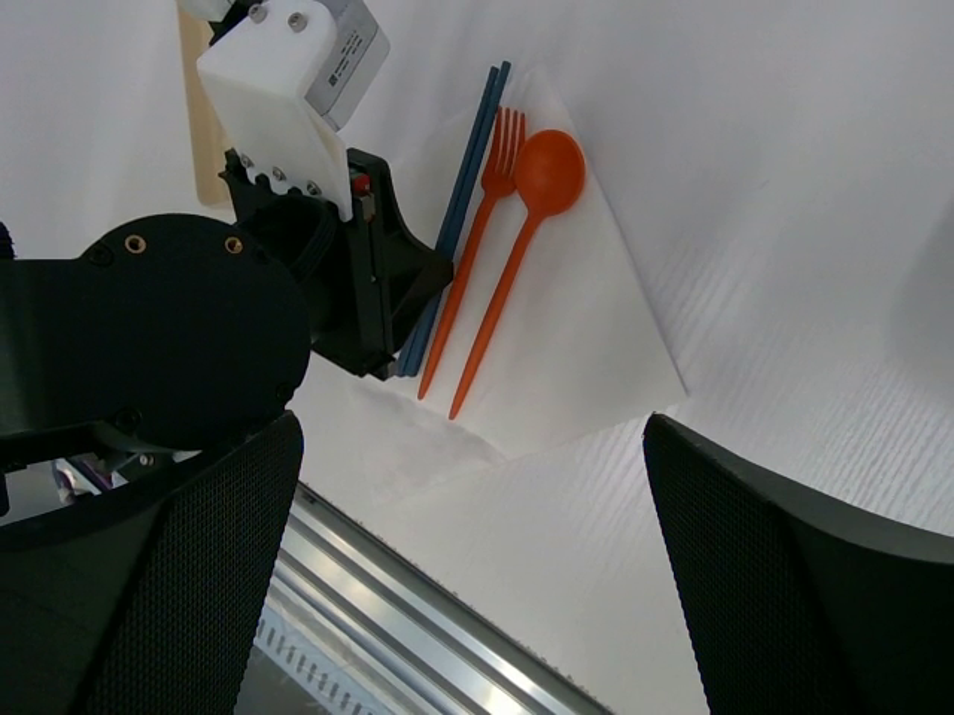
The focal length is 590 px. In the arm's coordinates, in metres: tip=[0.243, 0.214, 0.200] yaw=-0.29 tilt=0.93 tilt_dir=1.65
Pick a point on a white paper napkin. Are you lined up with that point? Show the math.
White paper napkin: at (577, 364)
Where the gripper would land, going straight down: (624, 380)
Offset right in the image ≈ -0.027 m
Offset up in the image ≈ 0.009 m
Image right, in the arm's axes = (cos(yaw), sin(yaw)) = (cos(-0.29), sin(-0.29)) = (0.958, -0.286)
Image up, in the arm's axes = (-sin(yaw), cos(yaw)) = (0.286, 0.958)
Move = offset right · image right + offset up · image up = -0.027 · (0.958, -0.286) + 0.009 · (0.286, 0.958) = (-0.023, 0.016) m
Goal = tip + move = (0.243, 0.214) + (-0.023, 0.016) = (0.220, 0.230) m
Distance to move = √((-0.023)² + 0.016²) = 0.028 m
Lined up (within 0.02 m)? 0.028 ≥ 0.02, so no
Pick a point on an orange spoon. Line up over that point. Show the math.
Orange spoon: at (552, 164)
Where the gripper would land, going straight down: (624, 380)
Offset right in the image ≈ -0.035 m
Offset up in the image ≈ 0.115 m
Image right, in the arm's axes = (cos(yaw), sin(yaw)) = (cos(-0.29), sin(-0.29)) = (0.958, -0.286)
Image up, in the arm's axes = (-sin(yaw), cos(yaw)) = (0.286, 0.958)
Move = offset right · image right + offset up · image up = -0.035 · (0.958, -0.286) + 0.115 · (0.286, 0.958) = (-0.001, 0.120) m
Goal = tip + move = (0.243, 0.214) + (-0.001, 0.120) = (0.242, 0.334) m
Distance to move = √((-0.001)² + 0.120²) = 0.120 m
Already lined up (within 0.02 m)? 0.120 ≥ 0.02, so no
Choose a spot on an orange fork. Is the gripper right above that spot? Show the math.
Orange fork: at (498, 185)
Where the gripper would land, going straight down: (624, 380)
Offset right in the image ≈ -0.071 m
Offset up in the image ≈ 0.110 m
Image right, in the arm's axes = (cos(yaw), sin(yaw)) = (cos(-0.29), sin(-0.29)) = (0.958, -0.286)
Image up, in the arm's axes = (-sin(yaw), cos(yaw)) = (0.286, 0.958)
Move = offset right · image right + offset up · image up = -0.071 · (0.958, -0.286) + 0.110 · (0.286, 0.958) = (-0.037, 0.126) m
Goal = tip + move = (0.243, 0.214) + (-0.037, 0.126) = (0.206, 0.340) m
Distance to move = √((-0.037)² + 0.126²) = 0.131 m
Lined up (within 0.02 m)? 0.131 ≥ 0.02, so no
